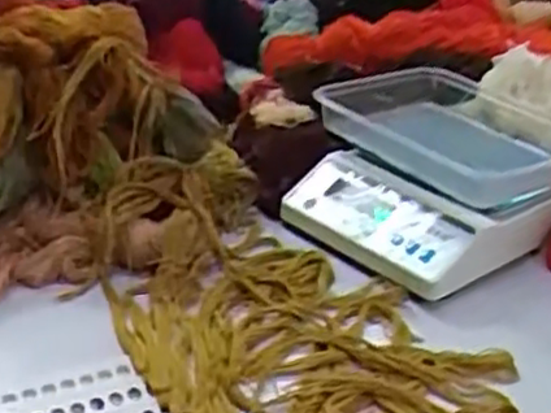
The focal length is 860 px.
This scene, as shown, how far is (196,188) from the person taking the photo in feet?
2.599

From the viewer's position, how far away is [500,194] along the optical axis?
732mm

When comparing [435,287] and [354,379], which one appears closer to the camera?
[354,379]

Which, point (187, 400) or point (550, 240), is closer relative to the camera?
point (187, 400)

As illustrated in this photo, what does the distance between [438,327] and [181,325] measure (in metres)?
0.207

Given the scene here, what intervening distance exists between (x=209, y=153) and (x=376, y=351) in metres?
0.279

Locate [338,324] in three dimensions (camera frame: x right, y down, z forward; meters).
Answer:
(0.050, 0.094, 0.686)

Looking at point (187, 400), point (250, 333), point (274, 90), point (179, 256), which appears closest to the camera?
point (187, 400)

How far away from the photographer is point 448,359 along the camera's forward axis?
0.649 meters

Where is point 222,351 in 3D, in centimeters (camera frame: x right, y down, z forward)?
(-3.9, 10.7, 63.5)

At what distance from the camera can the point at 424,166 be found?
796 mm

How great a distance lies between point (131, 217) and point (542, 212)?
1.200ft

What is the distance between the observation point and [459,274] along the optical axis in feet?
2.367

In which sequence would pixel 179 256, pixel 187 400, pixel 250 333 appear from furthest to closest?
pixel 179 256
pixel 250 333
pixel 187 400

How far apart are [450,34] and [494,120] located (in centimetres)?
18.2

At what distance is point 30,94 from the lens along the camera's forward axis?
2.461 feet

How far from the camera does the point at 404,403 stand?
0.606 m

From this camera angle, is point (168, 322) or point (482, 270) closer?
point (168, 322)

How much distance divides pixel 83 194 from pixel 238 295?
17.6cm

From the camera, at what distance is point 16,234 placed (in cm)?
73.1

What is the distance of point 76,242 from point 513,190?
14.60 inches

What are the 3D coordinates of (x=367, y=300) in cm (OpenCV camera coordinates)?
(7.6, 7.8, 71.4)

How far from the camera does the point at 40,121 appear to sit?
767mm
